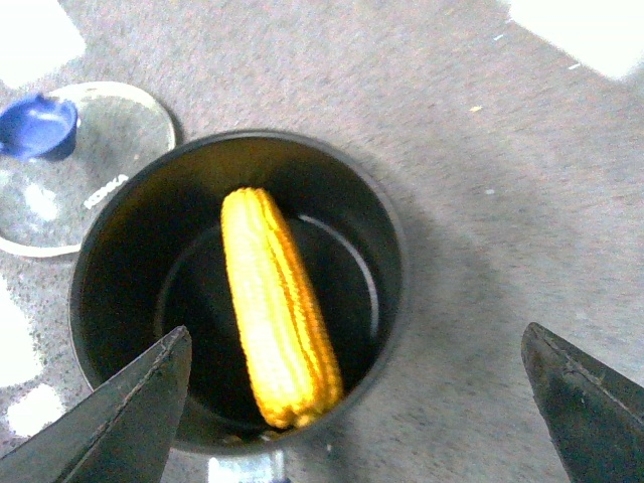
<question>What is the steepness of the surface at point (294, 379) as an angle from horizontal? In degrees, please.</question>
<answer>2</answer>
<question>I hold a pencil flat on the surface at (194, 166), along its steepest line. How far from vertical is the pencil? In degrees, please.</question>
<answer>6</answer>
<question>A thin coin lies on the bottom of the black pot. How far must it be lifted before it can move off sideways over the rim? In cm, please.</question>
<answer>8.2</answer>
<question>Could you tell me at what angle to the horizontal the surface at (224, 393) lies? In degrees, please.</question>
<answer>1</answer>
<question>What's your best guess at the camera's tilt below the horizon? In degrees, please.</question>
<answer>64</answer>
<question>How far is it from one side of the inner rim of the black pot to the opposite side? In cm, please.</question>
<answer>16.4</answer>
